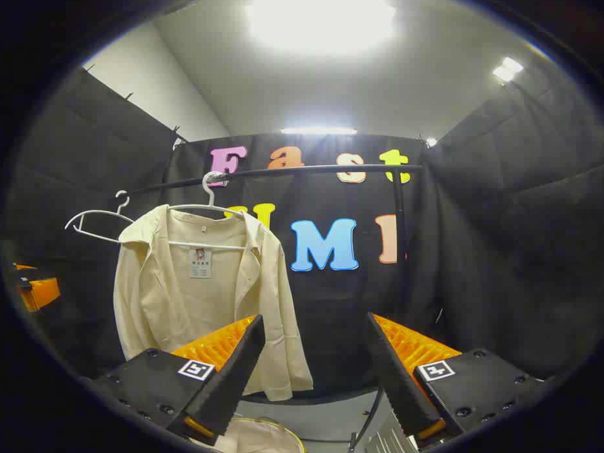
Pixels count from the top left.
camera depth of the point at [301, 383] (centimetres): 47.6
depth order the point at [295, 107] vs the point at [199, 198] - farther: point at [295, 107]
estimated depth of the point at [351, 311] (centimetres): 100.1
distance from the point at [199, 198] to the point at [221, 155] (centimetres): 36.5
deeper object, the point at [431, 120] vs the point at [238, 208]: point at [431, 120]
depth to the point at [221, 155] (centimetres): 125.7
